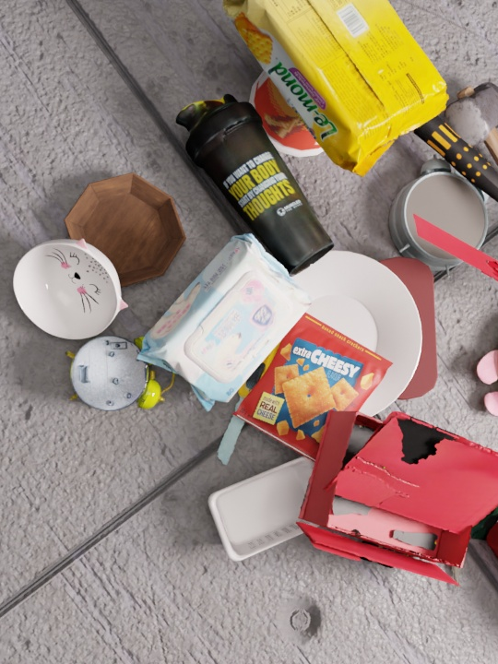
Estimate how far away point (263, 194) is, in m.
0.934
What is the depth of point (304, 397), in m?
0.957
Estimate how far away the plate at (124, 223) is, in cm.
97.3
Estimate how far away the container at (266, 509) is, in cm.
97.0
